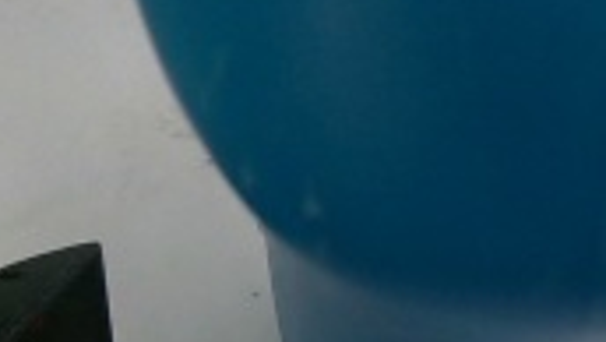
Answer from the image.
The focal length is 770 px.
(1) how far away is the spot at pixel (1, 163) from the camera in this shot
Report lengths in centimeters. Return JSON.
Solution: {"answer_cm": 22.7}
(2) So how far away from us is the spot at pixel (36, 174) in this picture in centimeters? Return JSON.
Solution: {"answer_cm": 22.4}
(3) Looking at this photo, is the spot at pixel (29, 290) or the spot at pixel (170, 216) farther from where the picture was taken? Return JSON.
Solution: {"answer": "spot at pixel (170, 216)"}
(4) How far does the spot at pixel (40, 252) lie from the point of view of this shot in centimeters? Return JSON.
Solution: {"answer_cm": 20.9}
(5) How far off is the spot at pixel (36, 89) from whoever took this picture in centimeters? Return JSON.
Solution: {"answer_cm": 24.3}
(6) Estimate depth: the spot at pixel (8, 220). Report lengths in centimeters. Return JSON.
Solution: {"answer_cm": 21.5}
